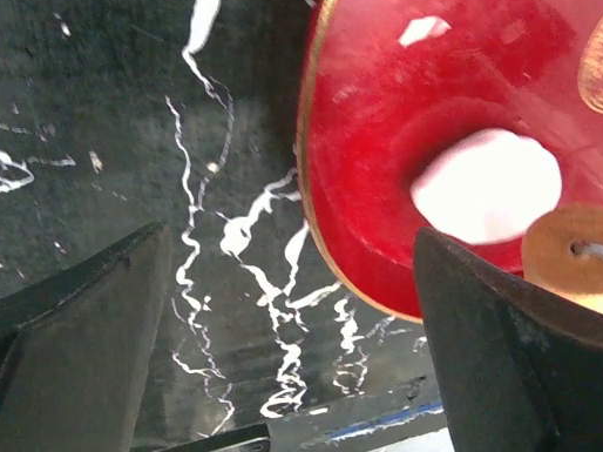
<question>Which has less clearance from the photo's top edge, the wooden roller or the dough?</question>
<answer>the dough</answer>
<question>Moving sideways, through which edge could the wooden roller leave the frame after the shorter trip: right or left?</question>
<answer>right</answer>
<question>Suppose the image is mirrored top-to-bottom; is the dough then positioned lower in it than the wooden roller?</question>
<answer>yes</answer>
